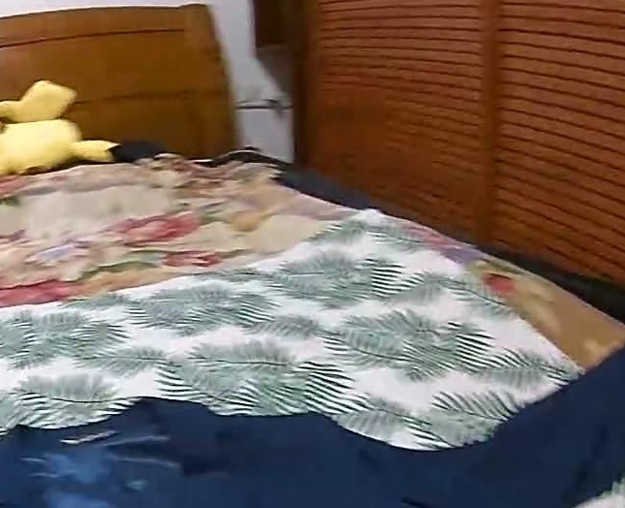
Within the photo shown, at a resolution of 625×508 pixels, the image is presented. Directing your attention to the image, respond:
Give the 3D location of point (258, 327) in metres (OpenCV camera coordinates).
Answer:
(-0.066, 0.089, 0.722)

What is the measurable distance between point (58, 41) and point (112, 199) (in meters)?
0.62

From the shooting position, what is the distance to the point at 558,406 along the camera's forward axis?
1.790 feet

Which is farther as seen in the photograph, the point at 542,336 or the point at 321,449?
the point at 542,336

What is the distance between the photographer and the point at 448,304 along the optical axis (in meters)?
0.76

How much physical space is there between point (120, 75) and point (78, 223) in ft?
2.15

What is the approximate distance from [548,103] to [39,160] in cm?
115.3

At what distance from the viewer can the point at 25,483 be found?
0.41 m

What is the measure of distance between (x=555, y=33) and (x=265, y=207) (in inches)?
26.30

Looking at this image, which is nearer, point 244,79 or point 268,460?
point 268,460

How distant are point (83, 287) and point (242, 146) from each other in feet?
3.89

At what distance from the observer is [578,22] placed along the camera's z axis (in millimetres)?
863

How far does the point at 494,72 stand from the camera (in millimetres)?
1054

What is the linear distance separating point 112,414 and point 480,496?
0.34 meters

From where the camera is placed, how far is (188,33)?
1.77 metres

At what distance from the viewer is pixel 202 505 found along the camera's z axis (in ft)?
1.33

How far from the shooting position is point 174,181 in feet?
4.69

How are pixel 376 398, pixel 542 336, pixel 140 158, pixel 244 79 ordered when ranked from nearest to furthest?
pixel 376 398, pixel 542 336, pixel 140 158, pixel 244 79

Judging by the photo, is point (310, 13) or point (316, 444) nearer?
point (316, 444)

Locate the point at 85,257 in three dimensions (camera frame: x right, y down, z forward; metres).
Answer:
(-0.392, -0.001, 0.995)

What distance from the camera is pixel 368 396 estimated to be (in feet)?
1.92

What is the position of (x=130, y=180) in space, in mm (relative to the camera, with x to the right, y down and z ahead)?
(-423, -184, 1385)

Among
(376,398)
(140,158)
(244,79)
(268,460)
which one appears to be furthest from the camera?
(244,79)
